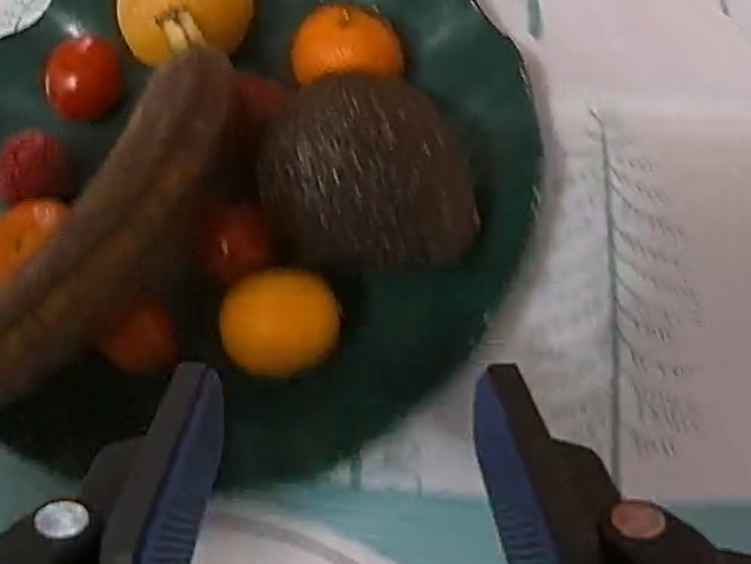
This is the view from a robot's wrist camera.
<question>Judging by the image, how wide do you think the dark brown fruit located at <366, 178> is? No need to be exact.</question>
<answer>6 cm</answer>
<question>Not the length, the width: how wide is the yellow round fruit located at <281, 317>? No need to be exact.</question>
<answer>4 cm</answer>
